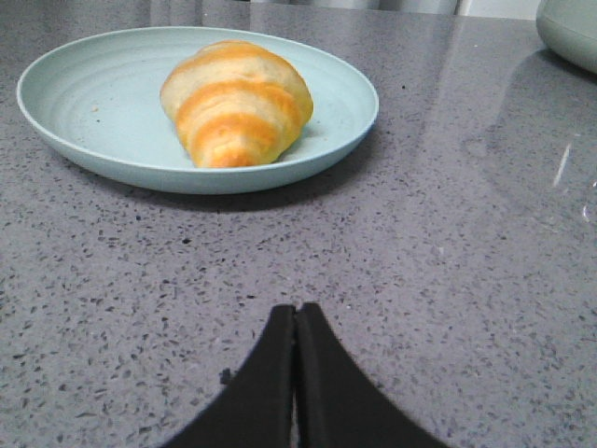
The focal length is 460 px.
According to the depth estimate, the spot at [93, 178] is 0.231 m from the camera.
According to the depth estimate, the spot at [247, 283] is 0.185 m from the camera.
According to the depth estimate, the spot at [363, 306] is 0.182 m from the camera.
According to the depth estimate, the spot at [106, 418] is 0.136 m from the camera.
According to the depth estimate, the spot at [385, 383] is 0.156 m from the camera.
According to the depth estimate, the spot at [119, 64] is 0.322 m from the camera.
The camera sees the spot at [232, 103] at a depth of 0.229 m.
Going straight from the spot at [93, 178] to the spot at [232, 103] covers 0.080 m.
